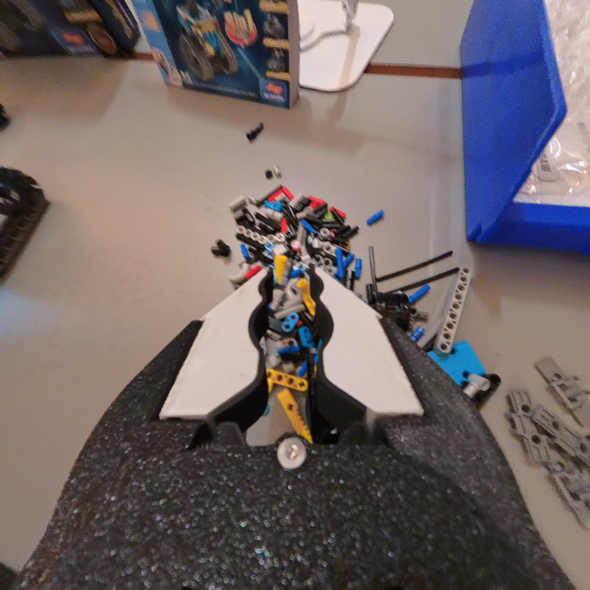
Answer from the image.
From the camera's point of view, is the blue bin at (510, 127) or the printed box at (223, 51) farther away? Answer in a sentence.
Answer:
Depth comparison of the printed box at (223, 51) and the blue bin at (510, 127): the farther is the printed box.
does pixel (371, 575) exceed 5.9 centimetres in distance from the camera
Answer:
Nope
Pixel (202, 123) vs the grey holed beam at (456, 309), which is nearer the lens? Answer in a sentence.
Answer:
Comparing pixel (202, 123) with the grey holed beam at (456, 309), the nearer to the camera is the grey holed beam at (456, 309).
